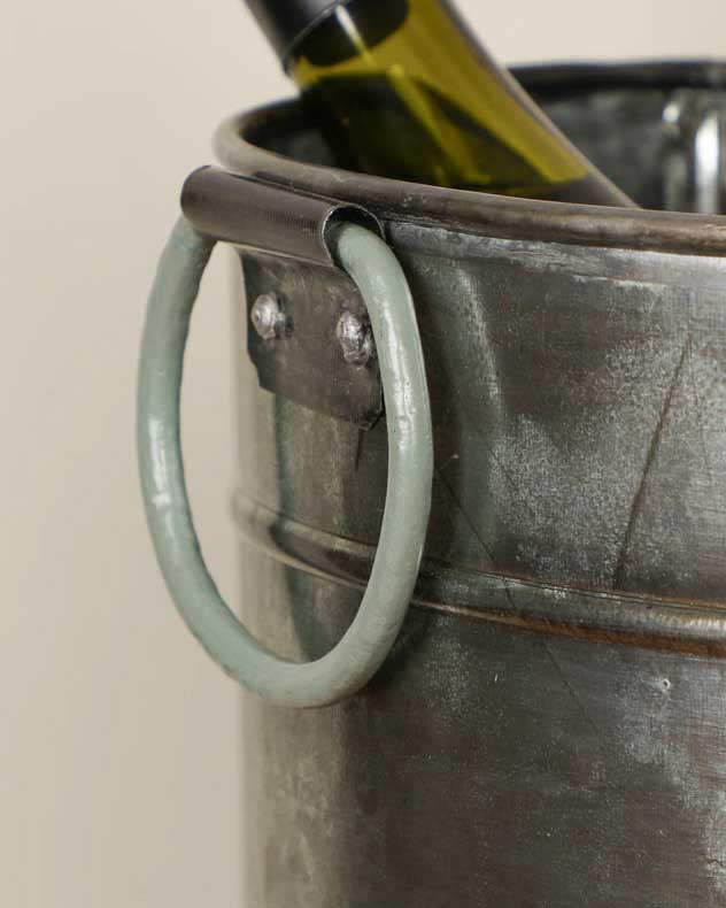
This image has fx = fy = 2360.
Which is physically bigger? the metal bracket or the handle loop
handle loop
How long would a straight line from the metal bracket at (294, 291) to the handle loop at (399, 483) be in mm? Roughly is fine.
58
